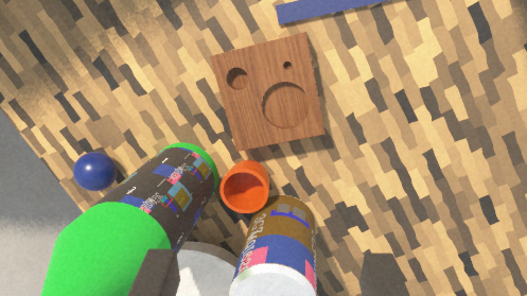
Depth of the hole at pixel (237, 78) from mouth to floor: 1 cm
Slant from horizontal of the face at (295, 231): 90°
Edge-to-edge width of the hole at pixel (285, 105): 4 cm
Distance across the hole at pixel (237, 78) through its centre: 2 cm
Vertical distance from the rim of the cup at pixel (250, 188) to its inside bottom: 3 cm
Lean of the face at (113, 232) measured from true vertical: 26°
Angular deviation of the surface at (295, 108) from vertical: 90°
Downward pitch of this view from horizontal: 71°
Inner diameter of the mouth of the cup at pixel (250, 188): 4 cm
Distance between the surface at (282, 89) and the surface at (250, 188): 11 cm
